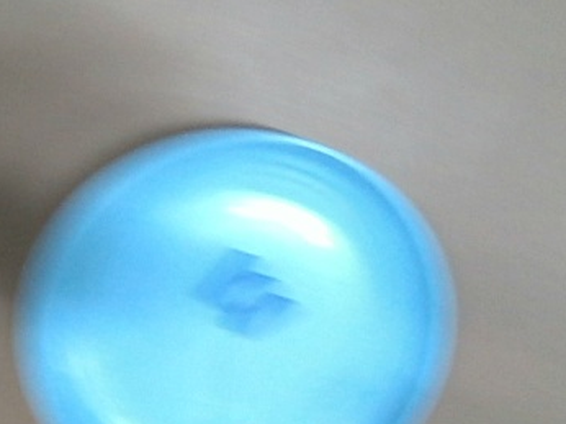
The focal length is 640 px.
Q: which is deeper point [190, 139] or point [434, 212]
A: point [434, 212]
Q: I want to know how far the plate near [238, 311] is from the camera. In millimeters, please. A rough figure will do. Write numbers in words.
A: three hundred five millimetres
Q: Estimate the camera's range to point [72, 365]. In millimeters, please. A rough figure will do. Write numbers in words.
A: two hundred eighty-nine millimetres
